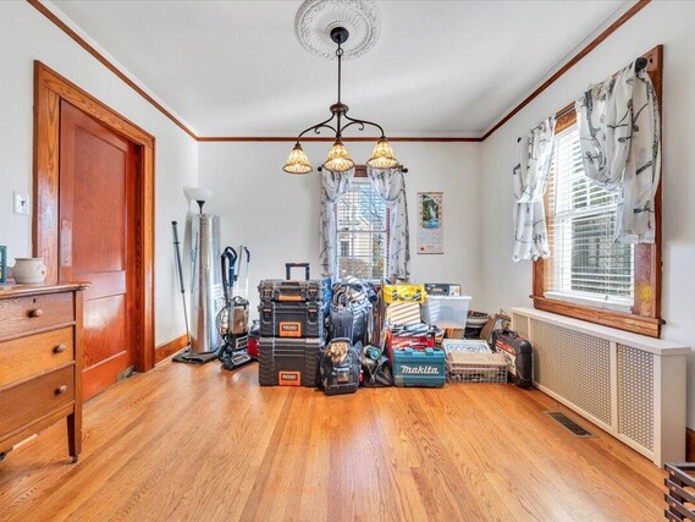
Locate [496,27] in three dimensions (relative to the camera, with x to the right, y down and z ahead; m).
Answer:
(1.01, -1.58, 2.19)

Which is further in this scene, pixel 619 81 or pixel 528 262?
pixel 528 262

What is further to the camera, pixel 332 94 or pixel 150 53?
pixel 332 94

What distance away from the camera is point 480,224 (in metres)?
4.09

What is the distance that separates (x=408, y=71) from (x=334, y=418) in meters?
2.78

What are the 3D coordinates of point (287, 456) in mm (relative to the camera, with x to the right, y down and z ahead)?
(-320, 1041, 1698)

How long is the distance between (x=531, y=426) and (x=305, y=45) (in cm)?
297

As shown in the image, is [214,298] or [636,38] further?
[214,298]

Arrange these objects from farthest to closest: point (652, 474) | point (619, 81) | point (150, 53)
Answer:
point (150, 53) > point (619, 81) > point (652, 474)

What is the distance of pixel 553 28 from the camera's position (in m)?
2.21

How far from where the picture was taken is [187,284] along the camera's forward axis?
11.9ft

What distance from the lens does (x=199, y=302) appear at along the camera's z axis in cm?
344

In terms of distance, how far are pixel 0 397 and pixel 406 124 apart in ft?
13.0

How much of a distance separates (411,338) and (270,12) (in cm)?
261

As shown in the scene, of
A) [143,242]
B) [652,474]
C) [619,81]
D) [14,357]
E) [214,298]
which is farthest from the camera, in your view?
[214,298]

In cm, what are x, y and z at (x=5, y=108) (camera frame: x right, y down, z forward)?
(-187, -83, 172)

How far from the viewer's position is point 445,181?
162 inches

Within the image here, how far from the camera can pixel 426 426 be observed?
204 centimetres

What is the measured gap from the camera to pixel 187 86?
2924mm

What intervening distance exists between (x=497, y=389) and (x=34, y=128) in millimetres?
3678

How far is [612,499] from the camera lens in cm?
144

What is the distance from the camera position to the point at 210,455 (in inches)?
67.1

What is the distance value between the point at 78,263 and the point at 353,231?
274 centimetres
